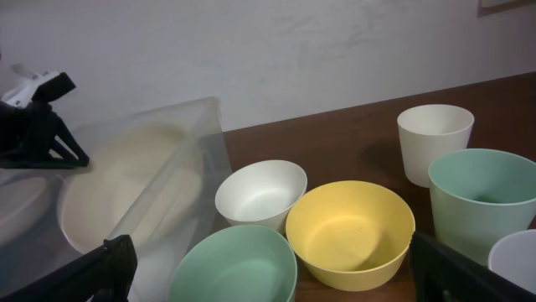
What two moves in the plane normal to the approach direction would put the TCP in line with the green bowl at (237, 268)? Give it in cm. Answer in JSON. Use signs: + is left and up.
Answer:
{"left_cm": 3.2, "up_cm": -17.0}
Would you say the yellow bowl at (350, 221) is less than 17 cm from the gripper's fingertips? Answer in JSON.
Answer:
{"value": false}
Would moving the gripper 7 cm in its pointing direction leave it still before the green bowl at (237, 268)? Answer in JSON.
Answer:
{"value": true}
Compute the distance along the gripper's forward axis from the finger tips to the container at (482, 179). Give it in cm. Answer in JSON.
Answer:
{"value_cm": 15.1}
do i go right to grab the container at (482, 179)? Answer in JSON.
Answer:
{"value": true}
